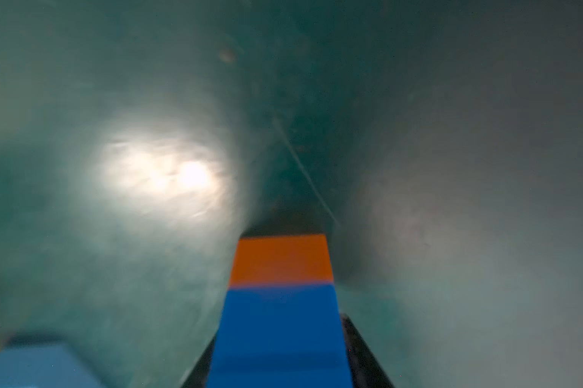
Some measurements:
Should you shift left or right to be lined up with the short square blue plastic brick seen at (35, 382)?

From what I can see, left.

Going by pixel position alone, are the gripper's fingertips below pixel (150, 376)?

No.

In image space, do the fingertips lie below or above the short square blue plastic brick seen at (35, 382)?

The fingertips appear above the short square blue plastic brick seen at (35, 382) in the picture.

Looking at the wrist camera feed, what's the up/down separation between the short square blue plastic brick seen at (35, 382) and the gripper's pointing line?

Jog 3.8 cm down.

